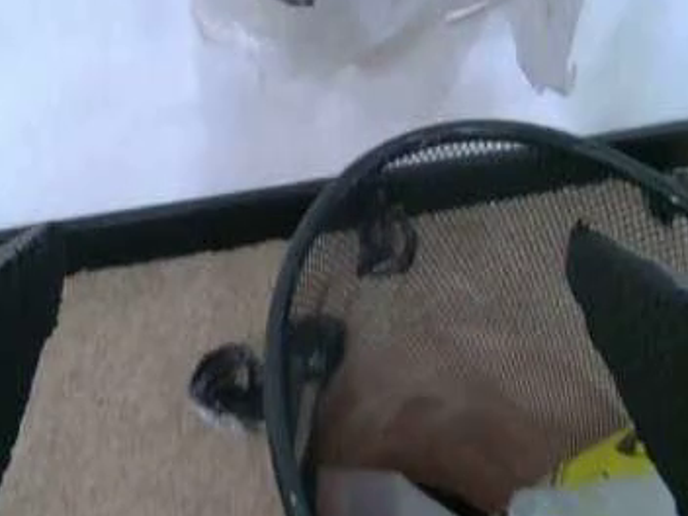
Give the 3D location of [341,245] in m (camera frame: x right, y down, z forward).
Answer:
(-0.002, -0.005, 0.311)

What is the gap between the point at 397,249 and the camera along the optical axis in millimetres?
345

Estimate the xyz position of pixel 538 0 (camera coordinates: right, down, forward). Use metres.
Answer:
(0.132, -0.132, 0.450)

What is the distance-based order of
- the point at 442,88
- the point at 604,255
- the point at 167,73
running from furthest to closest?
the point at 442,88
the point at 167,73
the point at 604,255

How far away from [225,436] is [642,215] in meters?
0.330

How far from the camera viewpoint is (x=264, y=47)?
1.284 ft

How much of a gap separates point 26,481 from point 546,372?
382 mm

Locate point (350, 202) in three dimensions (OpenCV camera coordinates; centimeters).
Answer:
(0.3, -2.0, 30.3)

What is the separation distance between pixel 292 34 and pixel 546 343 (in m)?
0.200

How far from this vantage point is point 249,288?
59.6cm

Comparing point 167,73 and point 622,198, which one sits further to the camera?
point 167,73

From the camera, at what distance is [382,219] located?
32.8cm

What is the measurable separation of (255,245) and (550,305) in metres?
0.325

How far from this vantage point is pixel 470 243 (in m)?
0.358

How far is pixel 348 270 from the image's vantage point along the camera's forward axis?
327mm

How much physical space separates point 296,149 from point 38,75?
0.227 m

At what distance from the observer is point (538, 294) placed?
1.206ft

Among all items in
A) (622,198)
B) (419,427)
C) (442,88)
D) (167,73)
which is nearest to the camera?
(622,198)

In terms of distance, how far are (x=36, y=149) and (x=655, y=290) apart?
0.496 m

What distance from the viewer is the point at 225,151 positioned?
55.5 centimetres

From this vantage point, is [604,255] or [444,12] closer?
[604,255]

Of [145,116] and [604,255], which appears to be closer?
[604,255]

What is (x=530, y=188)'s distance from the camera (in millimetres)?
340
